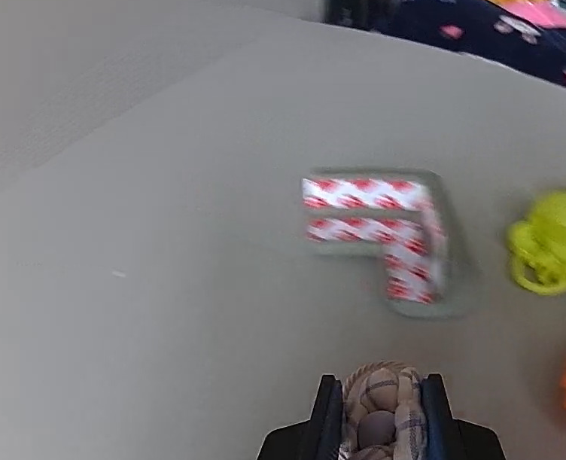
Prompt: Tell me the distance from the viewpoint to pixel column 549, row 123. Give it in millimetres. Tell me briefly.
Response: The camera sees pixel column 549, row 123 at a depth of 290 mm.

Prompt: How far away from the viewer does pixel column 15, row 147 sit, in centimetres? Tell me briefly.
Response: Seen from the camera, pixel column 15, row 147 lies at a depth of 25.6 cm.

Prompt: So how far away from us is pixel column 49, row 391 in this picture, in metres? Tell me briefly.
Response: Measured from the camera, pixel column 49, row 391 is 0.159 m away.

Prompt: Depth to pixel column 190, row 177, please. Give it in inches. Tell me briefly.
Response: The depth of pixel column 190, row 177 is 10.0 in.

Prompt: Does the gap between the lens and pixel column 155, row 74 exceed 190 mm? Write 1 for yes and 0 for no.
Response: 1

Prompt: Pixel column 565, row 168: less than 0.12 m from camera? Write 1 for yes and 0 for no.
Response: 0

